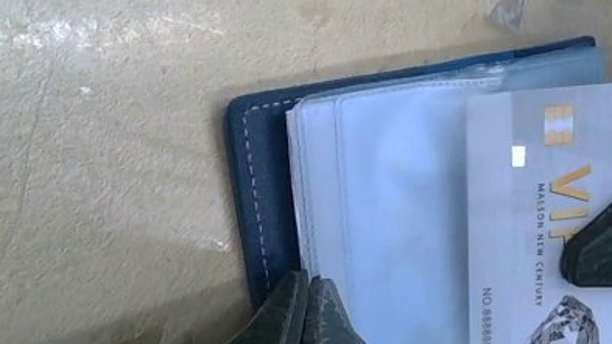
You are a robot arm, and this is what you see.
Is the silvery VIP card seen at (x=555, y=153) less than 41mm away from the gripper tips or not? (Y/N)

N.

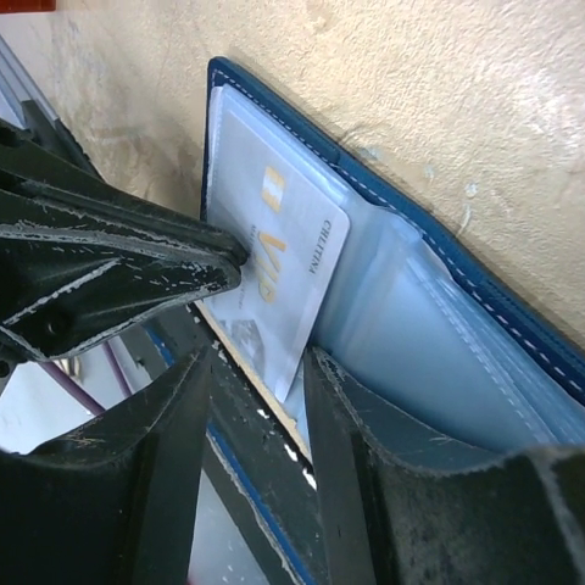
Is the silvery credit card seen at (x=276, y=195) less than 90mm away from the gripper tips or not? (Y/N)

Y.

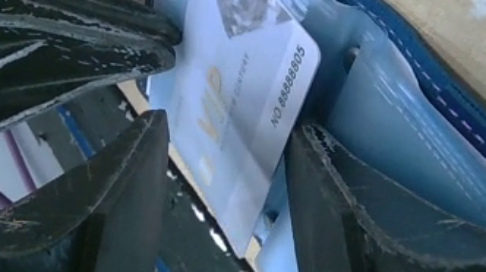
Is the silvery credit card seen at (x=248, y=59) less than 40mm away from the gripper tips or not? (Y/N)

Y.

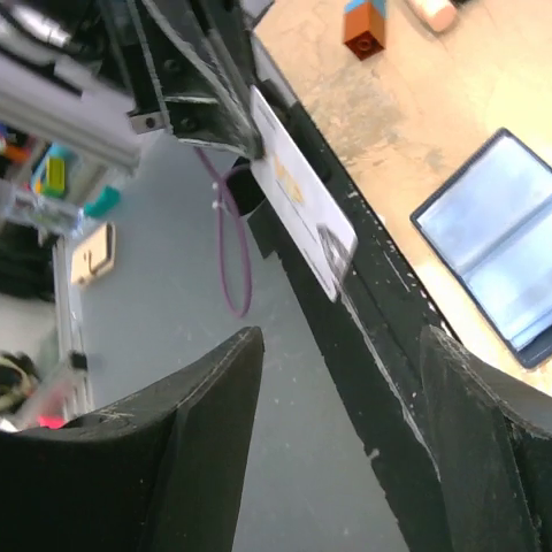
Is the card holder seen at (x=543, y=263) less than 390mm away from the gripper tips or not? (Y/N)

Y.

